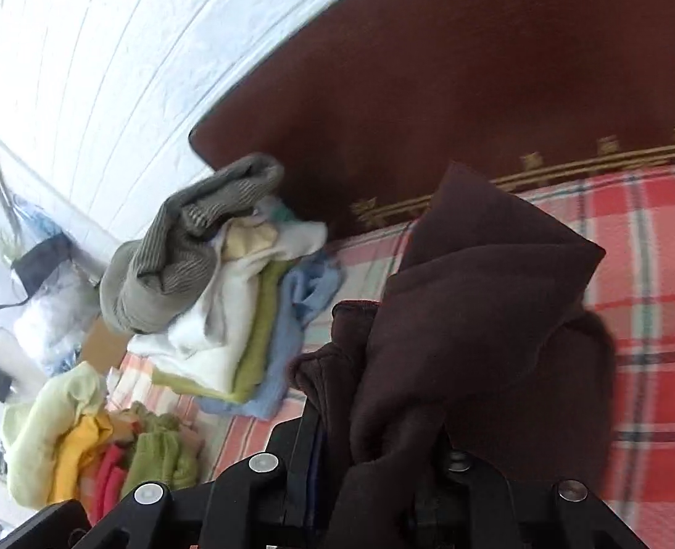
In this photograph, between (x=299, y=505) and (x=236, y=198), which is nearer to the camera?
(x=299, y=505)

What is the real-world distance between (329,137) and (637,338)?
0.324 meters

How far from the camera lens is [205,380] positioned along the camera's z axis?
1.178ft

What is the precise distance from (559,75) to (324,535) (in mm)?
302

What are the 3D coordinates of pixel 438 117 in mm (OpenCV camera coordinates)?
(85, -136, 299)

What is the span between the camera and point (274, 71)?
32.3cm

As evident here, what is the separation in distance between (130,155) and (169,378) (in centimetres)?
38.9

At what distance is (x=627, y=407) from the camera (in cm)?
15.8

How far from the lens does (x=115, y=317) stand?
0.379 metres

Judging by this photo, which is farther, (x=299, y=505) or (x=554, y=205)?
(x=554, y=205)

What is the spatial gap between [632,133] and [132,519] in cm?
35.5

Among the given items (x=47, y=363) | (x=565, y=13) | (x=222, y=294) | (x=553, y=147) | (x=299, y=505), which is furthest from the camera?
(x=47, y=363)

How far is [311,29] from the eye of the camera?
0.893 ft

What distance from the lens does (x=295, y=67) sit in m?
0.310

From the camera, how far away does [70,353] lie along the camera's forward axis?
1038 mm

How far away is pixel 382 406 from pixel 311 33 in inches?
11.93

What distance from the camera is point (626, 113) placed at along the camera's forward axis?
0.680 feet

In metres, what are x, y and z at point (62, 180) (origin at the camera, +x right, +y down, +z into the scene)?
(-0.681, -0.235, 0.731)

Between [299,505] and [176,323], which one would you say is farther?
[176,323]

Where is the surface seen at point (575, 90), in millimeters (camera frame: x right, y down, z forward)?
(176, -141, 218)

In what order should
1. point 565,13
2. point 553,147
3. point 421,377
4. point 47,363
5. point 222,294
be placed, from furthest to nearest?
point 47,363 → point 222,294 → point 553,147 → point 565,13 → point 421,377

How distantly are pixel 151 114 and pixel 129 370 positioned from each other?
70.8 cm

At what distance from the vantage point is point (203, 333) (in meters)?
0.335
